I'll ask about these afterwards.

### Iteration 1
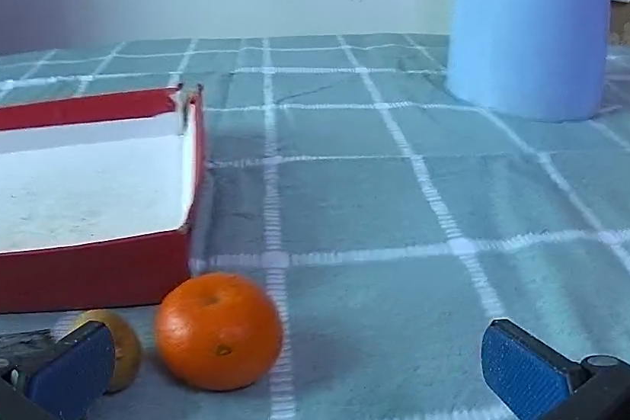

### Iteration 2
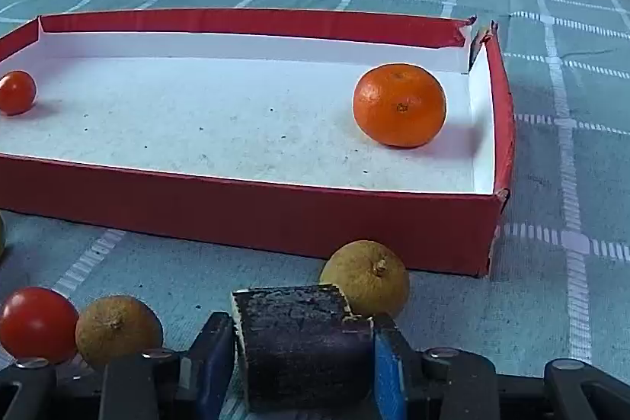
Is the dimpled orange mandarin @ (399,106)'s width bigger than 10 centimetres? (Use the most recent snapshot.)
no
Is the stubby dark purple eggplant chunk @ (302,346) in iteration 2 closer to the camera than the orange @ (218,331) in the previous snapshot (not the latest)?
yes
